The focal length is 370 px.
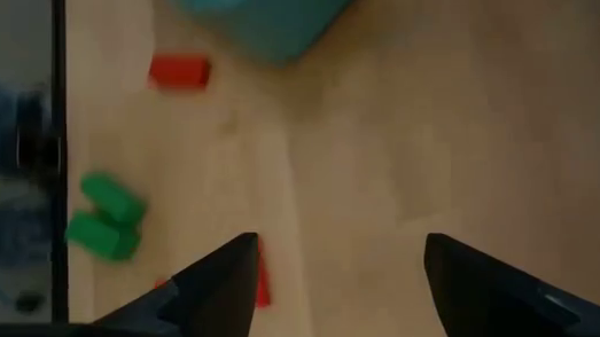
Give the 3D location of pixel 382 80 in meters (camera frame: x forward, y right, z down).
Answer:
(0.333, 0.073, -0.078)

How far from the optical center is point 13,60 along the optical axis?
46.9 cm

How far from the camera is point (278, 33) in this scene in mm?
296

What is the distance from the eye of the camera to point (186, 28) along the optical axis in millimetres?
406

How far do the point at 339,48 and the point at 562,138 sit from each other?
201 millimetres

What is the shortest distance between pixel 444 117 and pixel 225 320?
281 millimetres

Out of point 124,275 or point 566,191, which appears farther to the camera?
point 124,275

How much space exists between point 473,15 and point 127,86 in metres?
0.351

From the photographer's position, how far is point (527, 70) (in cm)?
30.2

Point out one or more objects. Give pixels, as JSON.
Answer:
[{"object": "red block", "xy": [262, 281]}]

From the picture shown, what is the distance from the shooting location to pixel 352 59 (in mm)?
345

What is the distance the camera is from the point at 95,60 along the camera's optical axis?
1.417 feet

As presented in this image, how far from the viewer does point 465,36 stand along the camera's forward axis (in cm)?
32.2

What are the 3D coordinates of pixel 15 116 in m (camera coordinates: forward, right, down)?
(0.390, -0.295, -0.054)

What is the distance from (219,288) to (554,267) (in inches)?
11.15

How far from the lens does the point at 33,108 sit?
1.350 ft
